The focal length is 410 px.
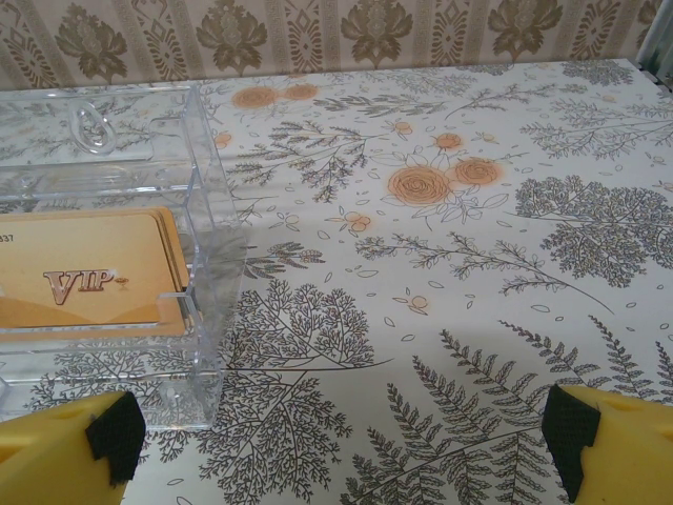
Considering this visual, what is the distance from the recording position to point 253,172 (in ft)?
0.946

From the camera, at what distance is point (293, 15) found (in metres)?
0.388

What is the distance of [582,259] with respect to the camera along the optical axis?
0.221 metres

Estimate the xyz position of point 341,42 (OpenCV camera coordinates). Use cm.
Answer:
(0.2, -20.9, 40.8)

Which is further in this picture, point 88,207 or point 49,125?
point 49,125

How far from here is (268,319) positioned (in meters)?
0.206

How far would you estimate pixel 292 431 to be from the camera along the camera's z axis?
168 mm

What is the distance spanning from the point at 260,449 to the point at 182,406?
41 mm

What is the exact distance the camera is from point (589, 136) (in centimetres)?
29.8

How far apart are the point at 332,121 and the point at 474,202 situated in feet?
0.448

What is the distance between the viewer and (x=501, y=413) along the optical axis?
0.554 feet

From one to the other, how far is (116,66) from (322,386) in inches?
16.29

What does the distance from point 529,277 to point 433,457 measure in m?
0.108

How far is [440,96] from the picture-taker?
34.6 cm

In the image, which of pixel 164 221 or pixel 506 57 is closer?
pixel 164 221

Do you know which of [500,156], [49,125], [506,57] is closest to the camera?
[500,156]

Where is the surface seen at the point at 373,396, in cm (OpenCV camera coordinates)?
(1.5, 6.2, 17.7)
